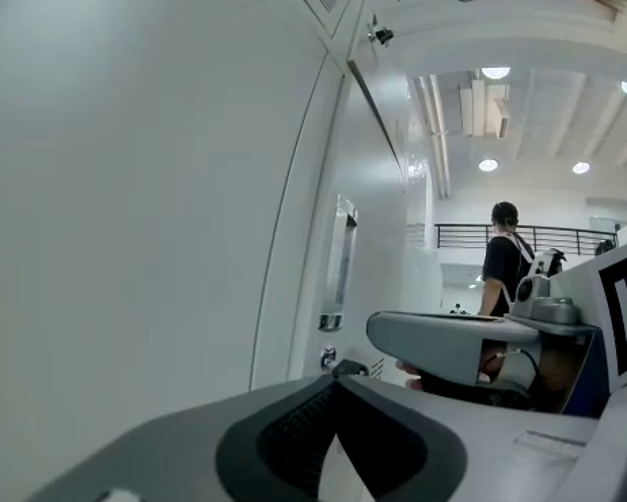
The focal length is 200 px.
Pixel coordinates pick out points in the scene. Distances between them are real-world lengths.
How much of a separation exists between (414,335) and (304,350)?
0.254 feet

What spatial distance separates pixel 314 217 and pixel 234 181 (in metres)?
0.07

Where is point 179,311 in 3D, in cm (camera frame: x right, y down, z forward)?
(-5.7, 2.4, 7.7)

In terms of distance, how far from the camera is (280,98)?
4.75 inches

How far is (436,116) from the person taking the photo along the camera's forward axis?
361.2 cm

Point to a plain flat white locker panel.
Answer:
(105, 205)

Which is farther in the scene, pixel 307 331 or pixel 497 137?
pixel 497 137

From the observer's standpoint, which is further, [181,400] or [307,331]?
[307,331]

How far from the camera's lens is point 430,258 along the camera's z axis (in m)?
0.40

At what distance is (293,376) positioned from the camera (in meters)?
0.13

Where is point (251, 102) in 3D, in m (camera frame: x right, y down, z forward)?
(-0.036, -0.084, 0.104)

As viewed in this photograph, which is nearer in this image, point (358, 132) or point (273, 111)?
point (273, 111)

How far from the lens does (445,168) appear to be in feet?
16.29

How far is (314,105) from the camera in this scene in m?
0.15

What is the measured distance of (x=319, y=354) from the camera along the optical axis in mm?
150

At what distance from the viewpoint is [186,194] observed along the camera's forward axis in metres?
0.08

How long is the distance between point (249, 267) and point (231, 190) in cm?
4.0

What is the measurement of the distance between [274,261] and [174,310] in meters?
0.06
